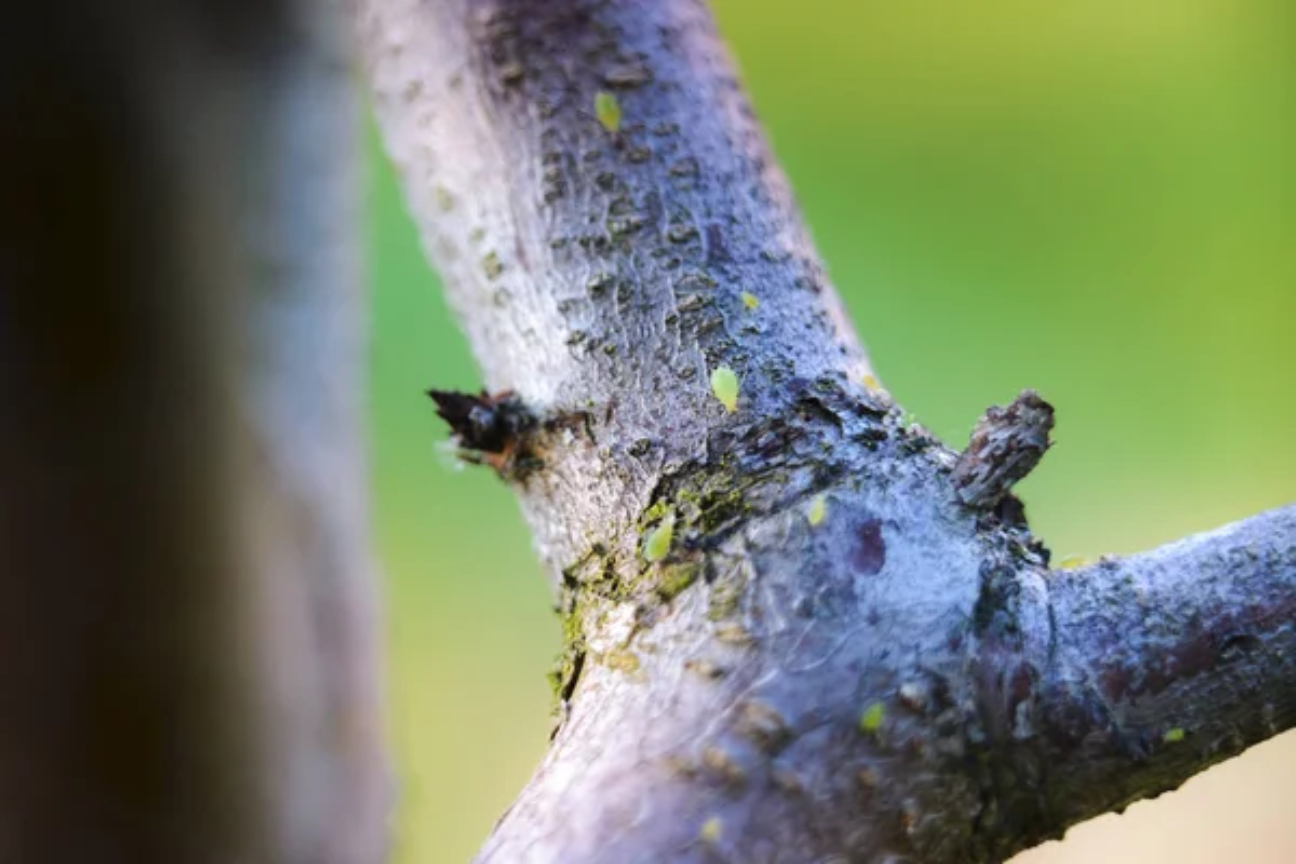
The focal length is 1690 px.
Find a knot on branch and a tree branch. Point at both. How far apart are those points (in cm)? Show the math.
Knot on branch: at (1003, 452), depth ≈ 9.4 cm
Tree branch: at (1167, 664), depth ≈ 9.0 cm
Difference across the image ≈ 1.4 cm
Depth difference = 9.4 − 9.0 = 0.4 cm
Distance = √(difference across the image² + depth difference²) = √(1.4² + 0.4²) = 1.5 cm
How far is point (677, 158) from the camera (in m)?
0.108
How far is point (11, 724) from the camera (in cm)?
7.5
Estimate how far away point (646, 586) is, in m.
0.094
